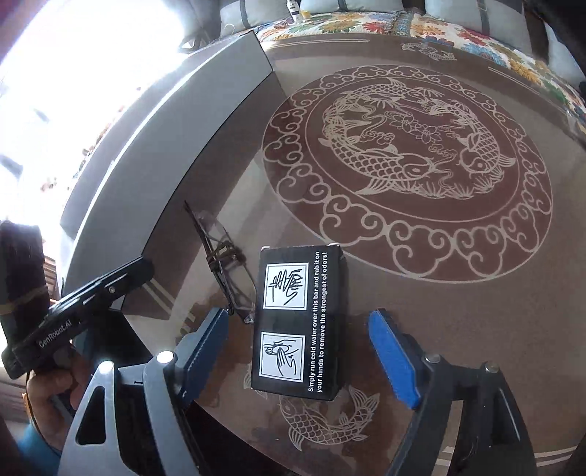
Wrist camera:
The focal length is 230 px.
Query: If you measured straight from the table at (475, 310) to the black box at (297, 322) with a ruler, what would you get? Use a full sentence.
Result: The real-world distance between the table at (475, 310) and the black box at (297, 322) is approximately 13.4 cm.
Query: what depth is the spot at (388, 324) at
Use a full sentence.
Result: Along the camera's viewing axis, the spot at (388, 324) is 9.5 cm out.
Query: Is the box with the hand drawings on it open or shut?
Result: The box is shut.
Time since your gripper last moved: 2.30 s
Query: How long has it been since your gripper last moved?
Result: It has been 2.30 s since my gripper last moved.
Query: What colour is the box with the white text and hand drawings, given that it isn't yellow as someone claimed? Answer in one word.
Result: Black
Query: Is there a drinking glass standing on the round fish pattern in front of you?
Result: No, nothing is standing on the round fish pattern.
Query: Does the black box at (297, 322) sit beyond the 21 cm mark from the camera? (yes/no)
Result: no
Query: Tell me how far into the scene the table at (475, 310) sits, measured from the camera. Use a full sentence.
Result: The camera is separated from the table at (475, 310) by 12.7 cm.
